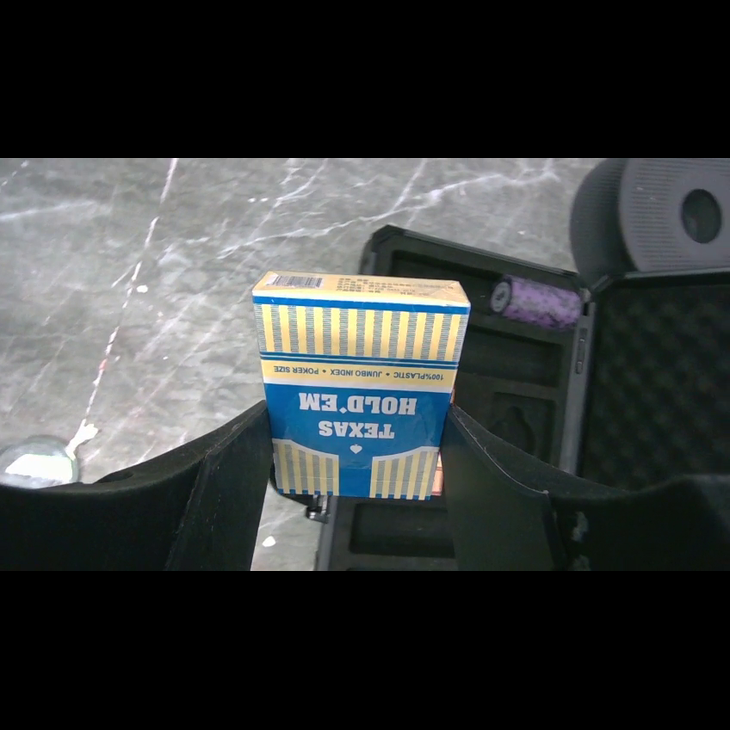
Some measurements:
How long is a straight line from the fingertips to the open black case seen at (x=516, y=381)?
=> I'd put it at 0.249 m.
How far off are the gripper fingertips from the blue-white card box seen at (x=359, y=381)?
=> 0.028 m, roughly.
